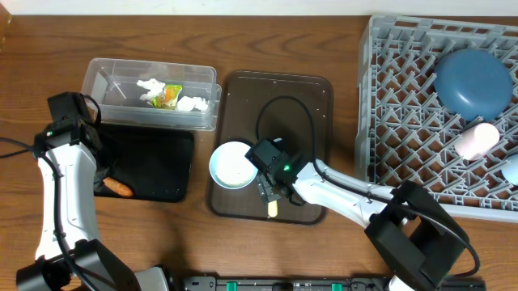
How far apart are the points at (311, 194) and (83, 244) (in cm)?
33.8
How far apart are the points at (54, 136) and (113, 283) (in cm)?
25.2
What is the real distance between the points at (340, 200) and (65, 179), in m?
0.376
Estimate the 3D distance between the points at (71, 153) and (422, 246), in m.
0.486
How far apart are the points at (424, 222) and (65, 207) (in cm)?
46.3
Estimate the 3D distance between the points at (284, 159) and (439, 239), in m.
0.311
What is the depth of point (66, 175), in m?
0.492
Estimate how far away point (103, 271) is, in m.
0.411
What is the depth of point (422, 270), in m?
0.455
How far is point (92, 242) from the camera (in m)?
0.414
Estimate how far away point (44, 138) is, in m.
0.545
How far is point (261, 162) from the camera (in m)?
0.720
